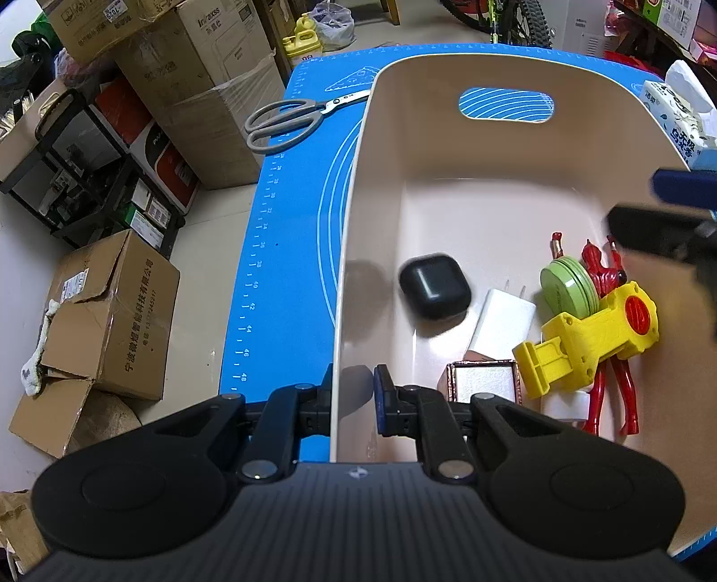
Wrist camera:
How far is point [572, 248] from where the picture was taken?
23.0 cm

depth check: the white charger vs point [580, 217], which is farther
point [580, 217]

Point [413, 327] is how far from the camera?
22.9 cm

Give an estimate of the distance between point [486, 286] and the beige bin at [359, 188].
13.4 cm

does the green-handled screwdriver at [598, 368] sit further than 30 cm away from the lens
not in the image

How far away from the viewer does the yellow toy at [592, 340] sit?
14.8 cm

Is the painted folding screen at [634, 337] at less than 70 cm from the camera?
not in this picture

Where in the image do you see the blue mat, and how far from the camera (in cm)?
[291, 215], 29.5 cm

